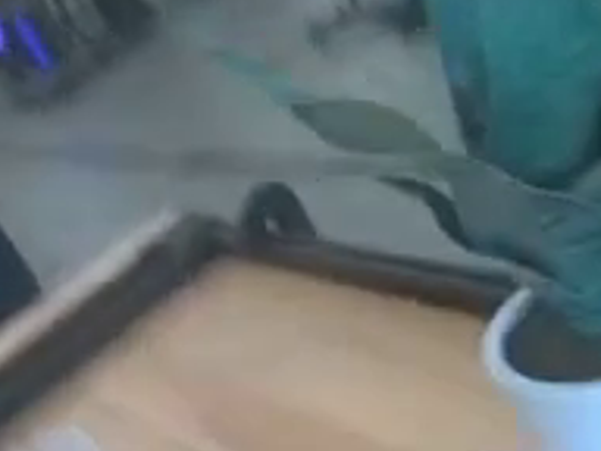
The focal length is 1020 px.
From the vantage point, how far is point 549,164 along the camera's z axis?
1.187 feet

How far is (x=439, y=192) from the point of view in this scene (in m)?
0.362

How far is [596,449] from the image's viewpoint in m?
0.386

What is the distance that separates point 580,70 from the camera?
1.143ft

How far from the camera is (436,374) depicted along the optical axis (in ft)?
1.821

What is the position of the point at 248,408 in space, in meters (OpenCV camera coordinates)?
(-0.033, 0.111, 0.609)

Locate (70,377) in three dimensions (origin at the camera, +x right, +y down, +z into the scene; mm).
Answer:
(-182, 119, 772)

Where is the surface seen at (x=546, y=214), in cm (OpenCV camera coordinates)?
(7.8, -0.2, 35.5)

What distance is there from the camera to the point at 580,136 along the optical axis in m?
0.357

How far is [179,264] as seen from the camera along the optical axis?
82.6cm

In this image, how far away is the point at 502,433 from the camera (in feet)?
1.603

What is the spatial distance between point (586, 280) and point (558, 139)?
2.23 inches

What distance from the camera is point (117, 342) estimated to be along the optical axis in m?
0.784
